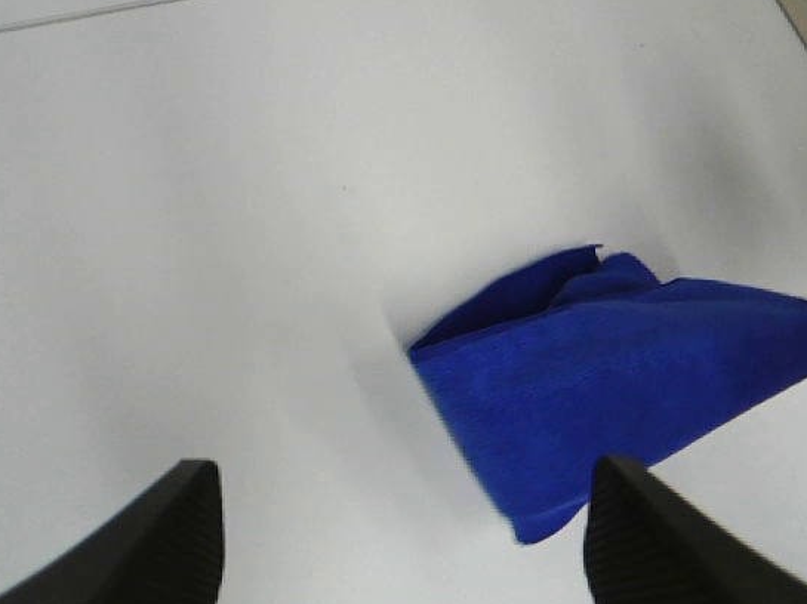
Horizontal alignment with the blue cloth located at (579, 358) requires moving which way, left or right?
For the blue cloth located at (579, 358), it's right.
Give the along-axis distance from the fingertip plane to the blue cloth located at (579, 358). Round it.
Something like 24 cm.
